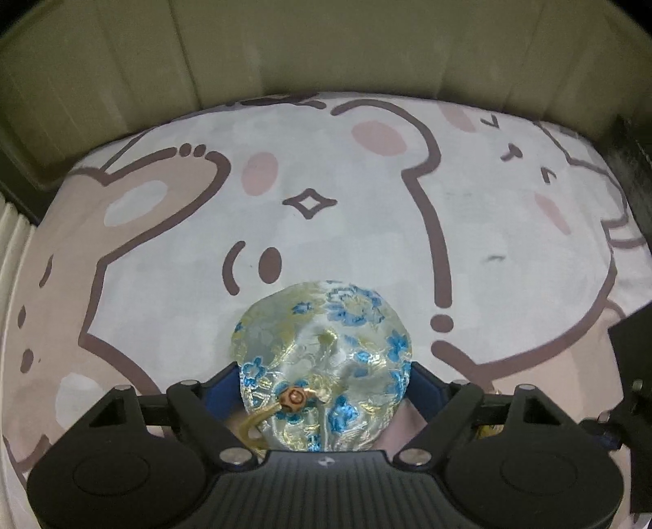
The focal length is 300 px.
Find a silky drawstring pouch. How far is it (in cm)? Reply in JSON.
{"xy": [326, 358], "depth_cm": 11.3}
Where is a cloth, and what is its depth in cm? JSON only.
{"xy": [367, 204], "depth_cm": 21.1}
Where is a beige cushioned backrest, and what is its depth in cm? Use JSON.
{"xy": [326, 49], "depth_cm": 23.4}
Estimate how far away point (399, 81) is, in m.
0.277
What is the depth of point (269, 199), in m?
0.214
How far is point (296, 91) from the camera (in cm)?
27.4
